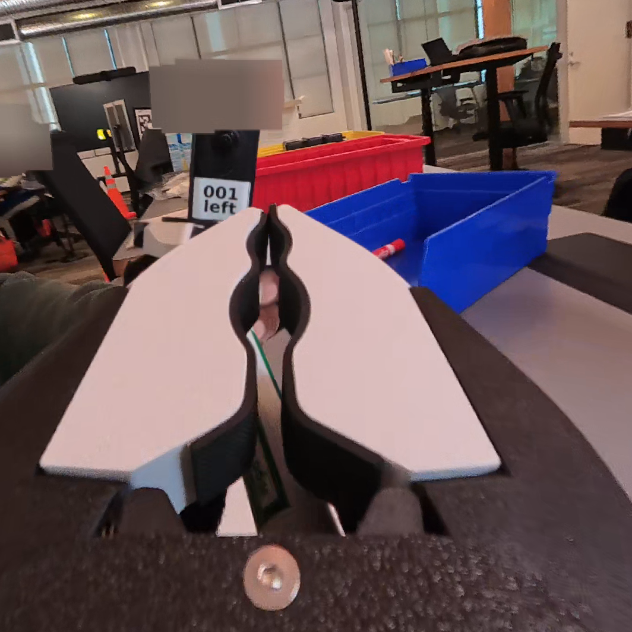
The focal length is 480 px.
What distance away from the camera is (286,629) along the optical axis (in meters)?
0.051

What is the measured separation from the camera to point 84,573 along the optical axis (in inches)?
2.07

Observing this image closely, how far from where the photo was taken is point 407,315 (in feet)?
0.303

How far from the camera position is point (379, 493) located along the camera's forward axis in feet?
0.232

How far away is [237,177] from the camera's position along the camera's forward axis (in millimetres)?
316

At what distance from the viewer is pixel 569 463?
72 mm

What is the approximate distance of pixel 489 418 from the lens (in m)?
0.076

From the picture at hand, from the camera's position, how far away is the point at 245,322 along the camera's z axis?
10.5cm

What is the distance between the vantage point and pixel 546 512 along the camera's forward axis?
6.7 cm
